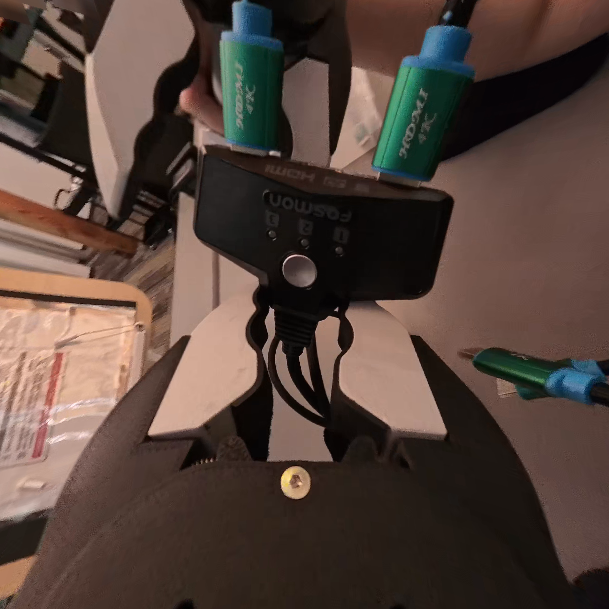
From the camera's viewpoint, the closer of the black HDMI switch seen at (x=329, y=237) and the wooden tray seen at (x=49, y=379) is the black HDMI switch.
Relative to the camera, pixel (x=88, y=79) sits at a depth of 95 mm.
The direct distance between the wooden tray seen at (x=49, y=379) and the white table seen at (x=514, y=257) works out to 535 mm.
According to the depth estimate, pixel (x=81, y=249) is 4001 mm from the camera.
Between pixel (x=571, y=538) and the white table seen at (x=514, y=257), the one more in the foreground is pixel (x=571, y=538).
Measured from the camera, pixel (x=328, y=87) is 127 mm away.
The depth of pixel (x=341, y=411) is 73 mm.
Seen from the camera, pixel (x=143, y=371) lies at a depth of 363 mm.
